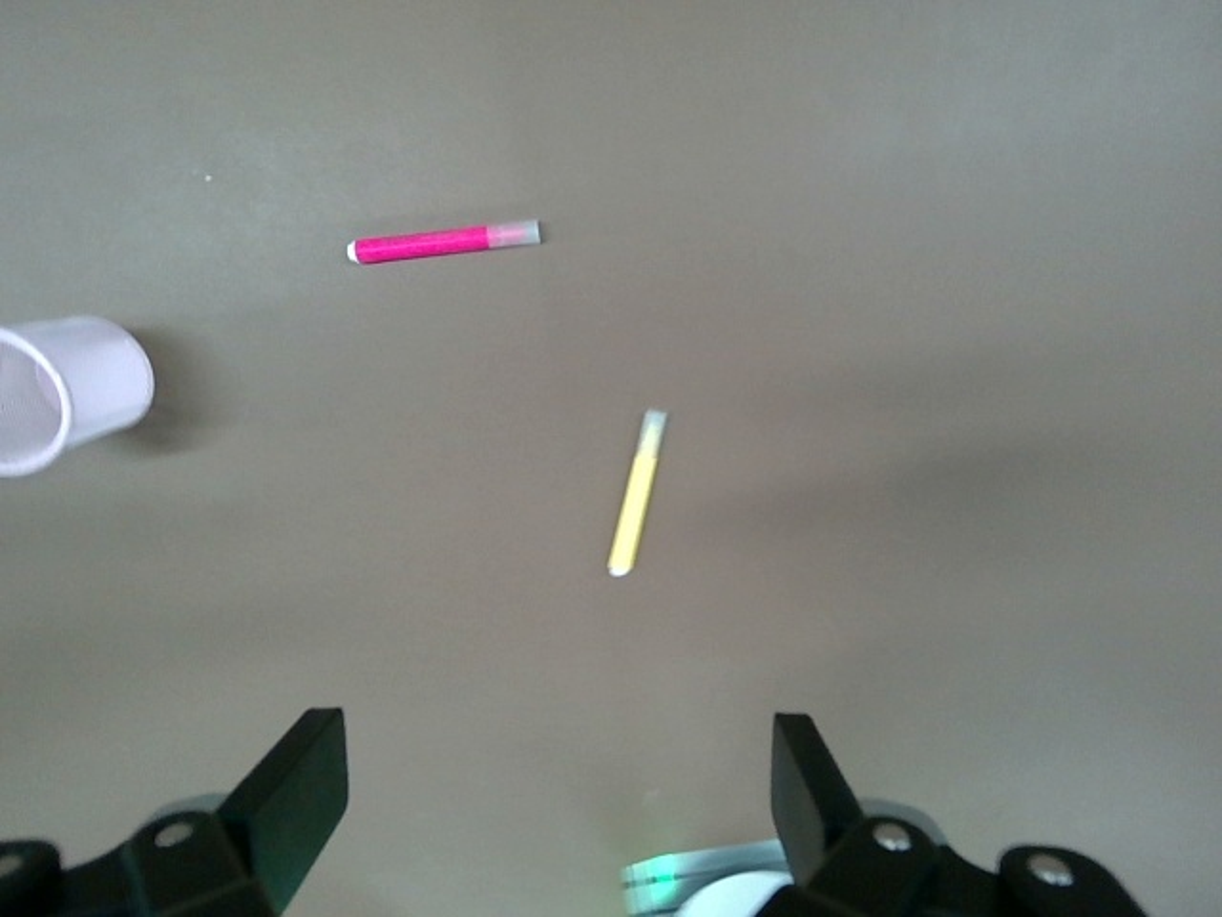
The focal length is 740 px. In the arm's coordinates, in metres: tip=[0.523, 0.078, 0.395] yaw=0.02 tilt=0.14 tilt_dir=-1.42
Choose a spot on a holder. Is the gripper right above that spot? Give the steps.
Holder: pixel (67, 390)
Going straight down, the gripper lands at: (585, 406)
Gap right in the image: about -0.313 m
Gap up in the image: about 0.033 m
Image right, in the arm's axes = (cos(yaw), sin(yaw)) = (cos(0.02), sin(0.02)) = (1.000, 0.020)
Image up, in the arm's axes = (-sin(yaw), cos(yaw)) = (-0.020, 1.000)
Move = gap right * image right + gap up * image up = -0.313 * (1.000, 0.020) + 0.033 * (-0.020, 1.000) = (-0.314, 0.027) m
Goal = tip + move = (0.523, 0.078) + (-0.314, 0.027) = (0.209, 0.105) m
Distance to move = sqrt((-0.314)^2 + 0.027^2) = 0.315 m
Lined up (within 0.02 m)? 0.315 >= 0.02, so no
